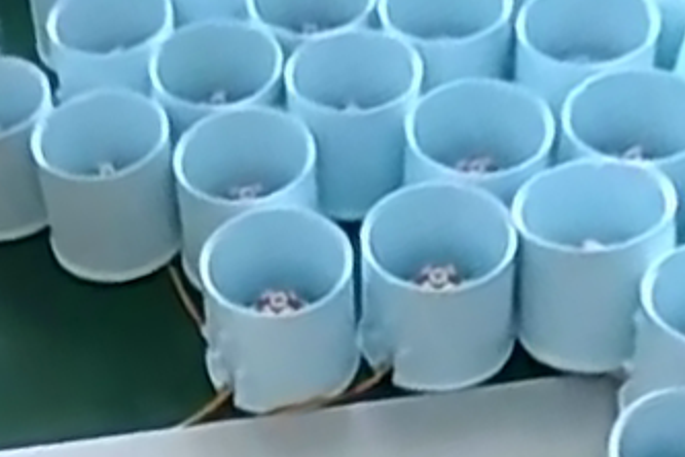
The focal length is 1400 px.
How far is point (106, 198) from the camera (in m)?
0.520
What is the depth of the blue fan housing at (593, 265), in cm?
47.7
